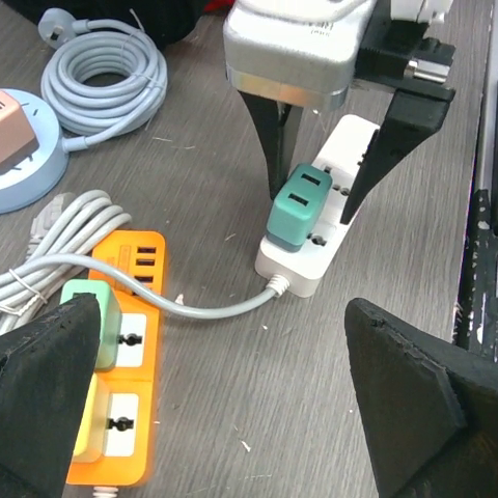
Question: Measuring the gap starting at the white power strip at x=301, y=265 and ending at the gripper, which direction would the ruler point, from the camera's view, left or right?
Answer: Left

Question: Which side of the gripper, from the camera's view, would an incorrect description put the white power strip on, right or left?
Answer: Left

